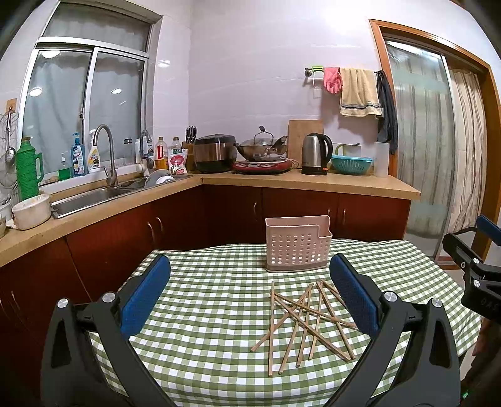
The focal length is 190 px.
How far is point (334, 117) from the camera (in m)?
1.19
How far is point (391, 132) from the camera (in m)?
0.95
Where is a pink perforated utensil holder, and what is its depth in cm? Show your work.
Position in the image: (297, 247)
Endpoints: (297, 216), (299, 271)
Apparent size = √((299 - 297)² + (271 - 216)²) = 55 px
True size ≈ 15.8 cm
Distance = focal length × true size / apparent size = 190 × 15.8 / 55 = 54.6 cm
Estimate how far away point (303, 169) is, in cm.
104.9
